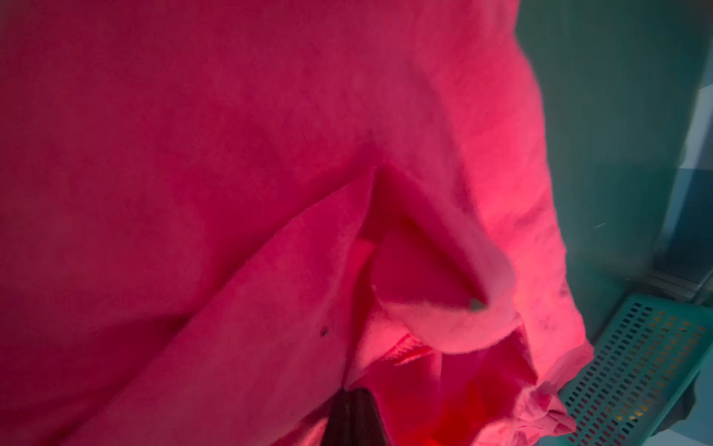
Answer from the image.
the teal basket seen at (637, 367)-point (595, 18) closer to camera: point (595, 18)
sensor-to-t-shirt seen at (231, 154) distance (centimetres): 5.0
point (355, 91) observed depth (centimetres): 5.7
estimated depth of point (271, 226) (centimetres): 6.1
camera-to-point (648, 69) distance (centimetres): 13.3
farther target (point (586, 109), point (318, 183)): point (586, 109)
point (602, 120) camera distance (centimetres): 12.7
